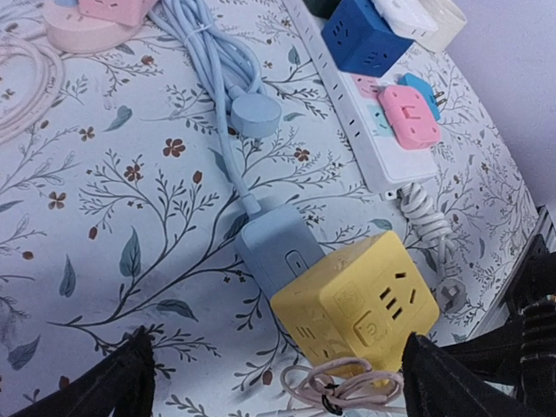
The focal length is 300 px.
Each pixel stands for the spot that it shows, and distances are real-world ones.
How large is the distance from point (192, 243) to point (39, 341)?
124 millimetres

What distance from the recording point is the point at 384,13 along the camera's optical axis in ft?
0.72

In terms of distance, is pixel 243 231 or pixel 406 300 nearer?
pixel 406 300

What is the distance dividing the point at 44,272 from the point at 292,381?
17.9cm

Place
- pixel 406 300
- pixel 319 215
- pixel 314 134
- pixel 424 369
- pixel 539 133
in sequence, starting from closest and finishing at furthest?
1. pixel 424 369
2. pixel 406 300
3. pixel 319 215
4. pixel 314 134
5. pixel 539 133

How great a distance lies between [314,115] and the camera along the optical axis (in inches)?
10.74

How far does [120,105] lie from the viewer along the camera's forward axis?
0.20m

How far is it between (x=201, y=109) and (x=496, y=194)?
41.1cm

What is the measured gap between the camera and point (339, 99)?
0.893ft

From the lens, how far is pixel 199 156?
217 mm

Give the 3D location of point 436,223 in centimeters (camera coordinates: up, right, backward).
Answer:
(-1.4, 14.2, -24.8)

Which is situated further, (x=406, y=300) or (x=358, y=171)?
(x=358, y=171)

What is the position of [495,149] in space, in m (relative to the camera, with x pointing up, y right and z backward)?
(0.098, 0.367, -0.415)

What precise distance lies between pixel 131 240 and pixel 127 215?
1.7cm

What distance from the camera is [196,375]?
0.17 meters

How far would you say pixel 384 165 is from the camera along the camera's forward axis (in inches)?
9.56

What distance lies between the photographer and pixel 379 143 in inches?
9.77

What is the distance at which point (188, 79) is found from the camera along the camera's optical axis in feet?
0.77

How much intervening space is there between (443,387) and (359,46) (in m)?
0.26

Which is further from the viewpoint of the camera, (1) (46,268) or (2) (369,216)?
(2) (369,216)

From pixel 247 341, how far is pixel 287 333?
2.9cm

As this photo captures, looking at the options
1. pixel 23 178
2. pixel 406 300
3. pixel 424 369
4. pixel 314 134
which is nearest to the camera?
pixel 424 369

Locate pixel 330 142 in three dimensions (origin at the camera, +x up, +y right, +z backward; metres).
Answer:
(0.060, 0.047, -0.269)
